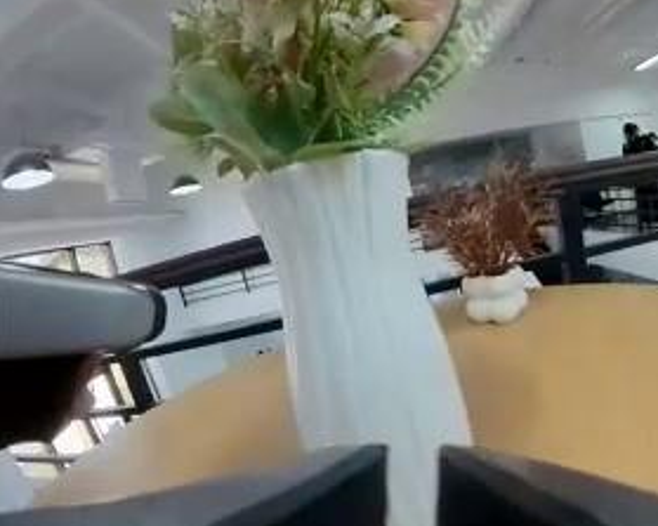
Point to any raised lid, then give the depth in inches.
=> I'd need a view that shows the raised lid, and this one doesn't.
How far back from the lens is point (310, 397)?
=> 5.4 in
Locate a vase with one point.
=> (352, 314)
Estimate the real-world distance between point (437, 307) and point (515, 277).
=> 7.7 in
